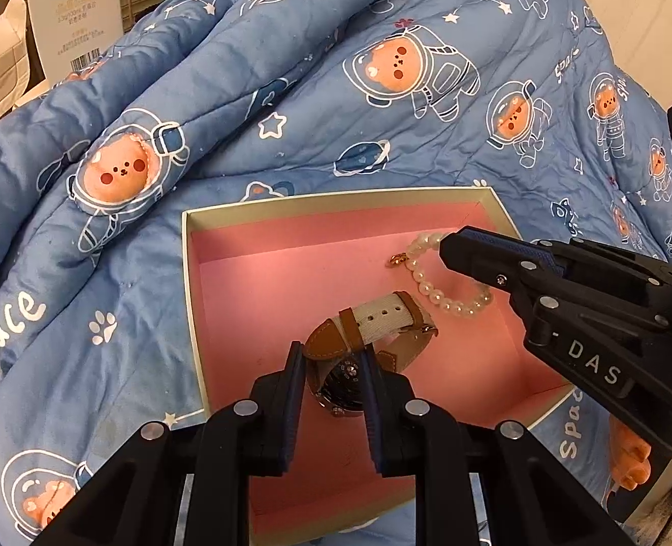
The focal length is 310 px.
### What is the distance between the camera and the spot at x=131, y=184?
5.5 inches

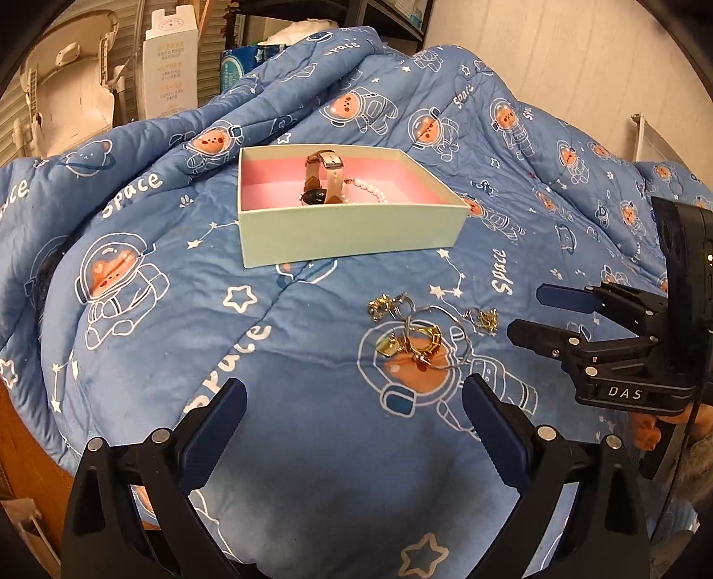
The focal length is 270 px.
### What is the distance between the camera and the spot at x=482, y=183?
16.5 inches

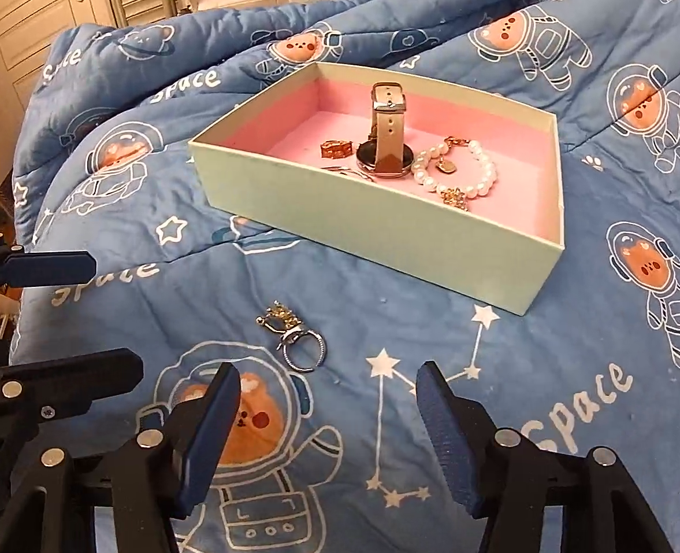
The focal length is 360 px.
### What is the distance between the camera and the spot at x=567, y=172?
9.3 inches

